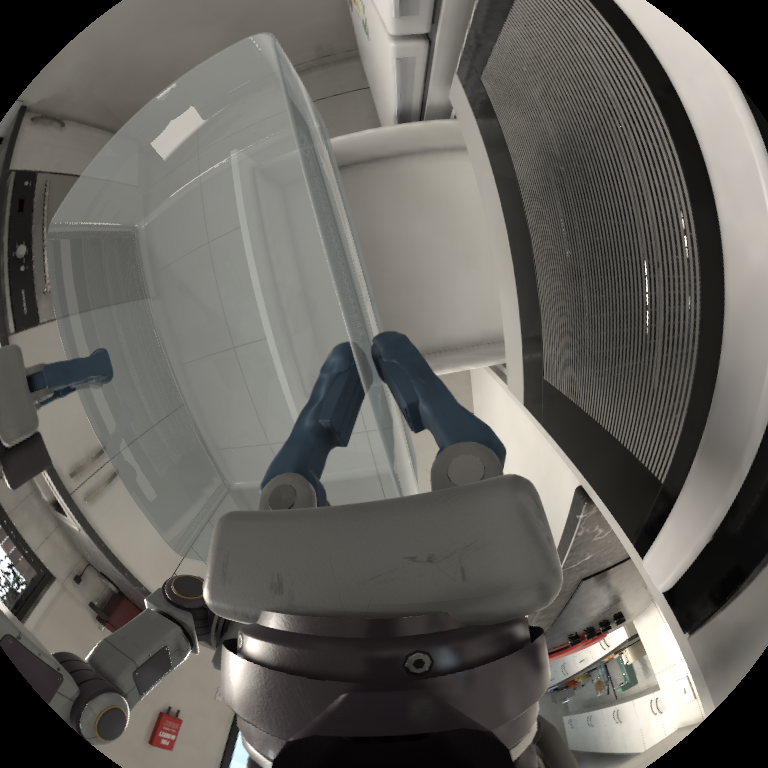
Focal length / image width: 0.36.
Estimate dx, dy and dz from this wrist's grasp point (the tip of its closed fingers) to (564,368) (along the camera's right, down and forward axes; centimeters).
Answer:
(21.1, -0.5, 15.1)

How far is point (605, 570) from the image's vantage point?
288 millimetres

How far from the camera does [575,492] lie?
26.2cm

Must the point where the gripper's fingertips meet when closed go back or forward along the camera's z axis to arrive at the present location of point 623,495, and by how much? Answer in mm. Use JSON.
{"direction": "forward", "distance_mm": 48}

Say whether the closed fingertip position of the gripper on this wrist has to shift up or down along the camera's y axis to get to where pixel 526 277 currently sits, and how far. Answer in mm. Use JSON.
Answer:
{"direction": "up", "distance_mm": 129}

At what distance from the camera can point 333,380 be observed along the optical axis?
103mm

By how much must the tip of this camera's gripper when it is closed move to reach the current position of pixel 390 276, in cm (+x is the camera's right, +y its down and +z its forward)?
(2.1, -24.4, 51.2)

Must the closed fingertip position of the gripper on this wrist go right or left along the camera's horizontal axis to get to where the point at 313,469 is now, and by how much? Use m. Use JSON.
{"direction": "left", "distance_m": 0.017}

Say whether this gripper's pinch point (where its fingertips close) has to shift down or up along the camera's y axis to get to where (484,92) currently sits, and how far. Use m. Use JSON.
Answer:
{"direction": "up", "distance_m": 0.370}

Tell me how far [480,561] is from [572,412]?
11.95 inches

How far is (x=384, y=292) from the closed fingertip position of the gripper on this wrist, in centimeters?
56.6

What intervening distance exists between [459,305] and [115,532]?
1.333 metres

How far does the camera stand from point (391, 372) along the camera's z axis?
98mm

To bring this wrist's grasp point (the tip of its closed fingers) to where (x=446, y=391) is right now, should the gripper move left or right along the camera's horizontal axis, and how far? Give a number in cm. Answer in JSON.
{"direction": "right", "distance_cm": 2.5}

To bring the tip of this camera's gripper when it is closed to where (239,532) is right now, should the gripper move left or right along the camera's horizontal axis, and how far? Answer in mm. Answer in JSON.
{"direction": "left", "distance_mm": 26}

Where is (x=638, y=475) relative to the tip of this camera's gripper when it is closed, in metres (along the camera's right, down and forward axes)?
(0.212, 0.086, 0.030)

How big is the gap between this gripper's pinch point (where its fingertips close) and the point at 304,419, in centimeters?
4.4

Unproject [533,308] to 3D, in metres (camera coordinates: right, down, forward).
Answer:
(0.196, -0.099, 0.323)

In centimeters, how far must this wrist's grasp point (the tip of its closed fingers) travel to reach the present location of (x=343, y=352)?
1.8

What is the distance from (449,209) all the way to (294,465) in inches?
26.85
